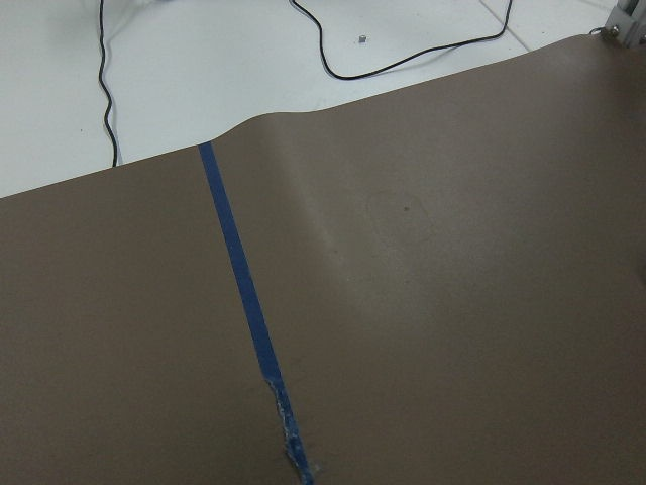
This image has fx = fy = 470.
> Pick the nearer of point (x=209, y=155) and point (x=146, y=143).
Comparing how far point (x=209, y=155) and point (x=146, y=143) are from the camera, the nearer is point (x=209, y=155).
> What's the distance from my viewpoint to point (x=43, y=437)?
The depth of point (x=43, y=437) is 25.6 cm.
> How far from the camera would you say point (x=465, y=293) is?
Along the camera's viewing axis, point (x=465, y=293) is 29.0 cm out.
